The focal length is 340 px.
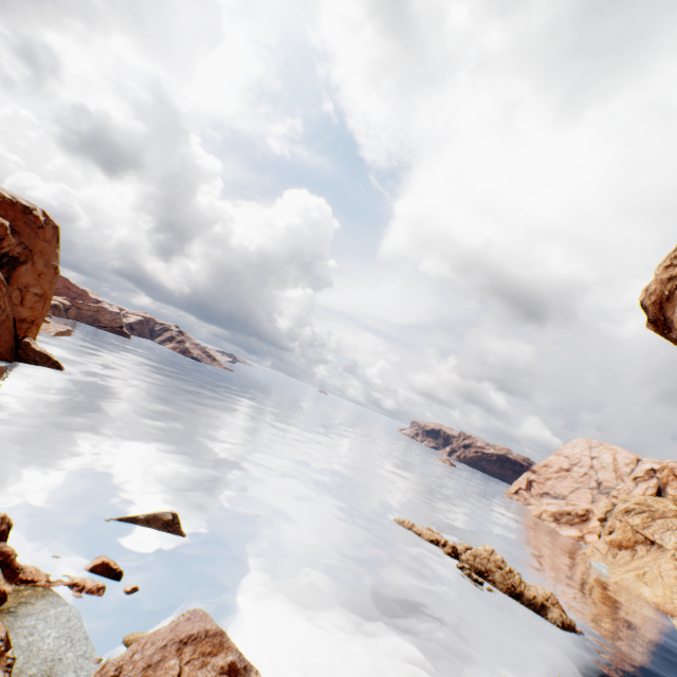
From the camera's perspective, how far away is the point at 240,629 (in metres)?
14.9

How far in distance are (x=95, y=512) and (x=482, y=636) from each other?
2532 cm

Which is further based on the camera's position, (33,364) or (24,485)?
(33,364)

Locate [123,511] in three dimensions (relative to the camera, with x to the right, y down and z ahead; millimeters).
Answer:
(-12719, 10219, 20000)

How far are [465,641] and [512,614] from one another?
31.0 ft

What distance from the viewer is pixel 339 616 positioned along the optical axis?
60.5ft

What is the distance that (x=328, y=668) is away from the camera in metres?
14.8

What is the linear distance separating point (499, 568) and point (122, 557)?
104ft

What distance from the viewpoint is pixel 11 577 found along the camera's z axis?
12562 mm

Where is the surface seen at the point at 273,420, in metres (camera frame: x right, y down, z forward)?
(-13.90, 17.51, 72.31)

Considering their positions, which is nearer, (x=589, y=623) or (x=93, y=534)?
(x=93, y=534)

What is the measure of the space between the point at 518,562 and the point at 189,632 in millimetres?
44867

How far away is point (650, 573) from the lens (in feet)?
166

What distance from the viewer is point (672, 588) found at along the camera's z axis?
48.1 meters

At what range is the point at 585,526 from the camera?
78062 millimetres

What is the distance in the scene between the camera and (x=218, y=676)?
10656 mm

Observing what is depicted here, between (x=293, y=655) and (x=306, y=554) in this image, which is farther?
(x=306, y=554)

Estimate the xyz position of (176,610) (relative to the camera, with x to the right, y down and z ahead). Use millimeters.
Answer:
(-6993, 11731, 14578)

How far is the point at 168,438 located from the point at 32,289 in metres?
33.5

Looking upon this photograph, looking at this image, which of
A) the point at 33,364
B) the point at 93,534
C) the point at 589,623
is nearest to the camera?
the point at 93,534

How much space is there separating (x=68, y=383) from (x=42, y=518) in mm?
29444

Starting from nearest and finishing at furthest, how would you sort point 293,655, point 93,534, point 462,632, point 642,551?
point 293,655 → point 93,534 → point 462,632 → point 642,551

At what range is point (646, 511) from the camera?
63031 millimetres
